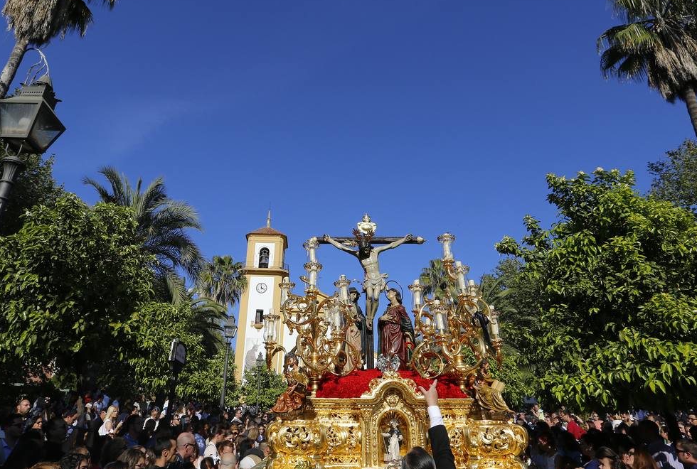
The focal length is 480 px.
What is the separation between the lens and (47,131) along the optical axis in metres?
4.46

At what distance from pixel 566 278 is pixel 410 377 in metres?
7.01

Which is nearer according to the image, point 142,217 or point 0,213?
point 0,213

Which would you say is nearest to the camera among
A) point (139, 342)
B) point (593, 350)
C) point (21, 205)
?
point (593, 350)

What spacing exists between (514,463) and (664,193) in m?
25.7

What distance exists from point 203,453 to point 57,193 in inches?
618

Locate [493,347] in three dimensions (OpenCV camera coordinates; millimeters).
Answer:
(2129, 1675, 7536)

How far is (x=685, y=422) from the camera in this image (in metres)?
24.0

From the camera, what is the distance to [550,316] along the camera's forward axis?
43.1 ft

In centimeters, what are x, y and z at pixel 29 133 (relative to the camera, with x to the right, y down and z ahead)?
(-308, -97, 430)

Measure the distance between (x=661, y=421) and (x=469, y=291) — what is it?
86.1 feet

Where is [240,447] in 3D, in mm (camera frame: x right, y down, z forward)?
(-2799, 5428, 12392)

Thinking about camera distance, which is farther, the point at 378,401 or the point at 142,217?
the point at 142,217

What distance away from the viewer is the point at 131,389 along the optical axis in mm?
29275

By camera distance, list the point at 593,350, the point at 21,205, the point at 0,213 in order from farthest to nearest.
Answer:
1. the point at 21,205
2. the point at 593,350
3. the point at 0,213

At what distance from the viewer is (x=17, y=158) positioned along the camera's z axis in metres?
4.41

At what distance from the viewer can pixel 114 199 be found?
68.1 feet

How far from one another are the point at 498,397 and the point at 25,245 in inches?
521

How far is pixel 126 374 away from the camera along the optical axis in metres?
26.0

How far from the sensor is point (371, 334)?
30.5 ft

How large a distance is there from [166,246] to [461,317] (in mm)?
17712

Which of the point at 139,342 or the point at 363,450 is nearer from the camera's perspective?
the point at 363,450

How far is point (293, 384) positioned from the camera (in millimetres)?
7349
